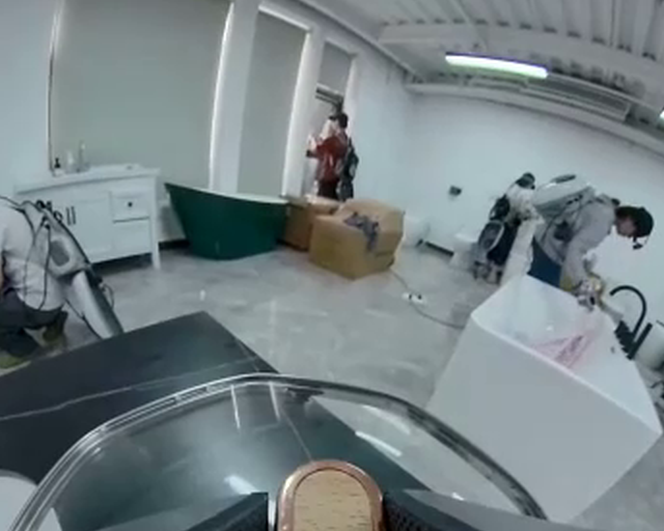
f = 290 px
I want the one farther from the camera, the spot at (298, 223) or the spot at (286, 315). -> The spot at (298, 223)
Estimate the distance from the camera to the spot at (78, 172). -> About 1.85 m
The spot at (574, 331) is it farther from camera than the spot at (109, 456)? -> Yes
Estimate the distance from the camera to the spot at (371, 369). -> About 1.47 m
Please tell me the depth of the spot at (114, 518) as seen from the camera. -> About 0.09 m
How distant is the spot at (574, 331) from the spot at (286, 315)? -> About 1.59 m
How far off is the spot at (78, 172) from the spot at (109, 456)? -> About 2.61 m
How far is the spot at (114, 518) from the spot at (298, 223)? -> About 3.14 m
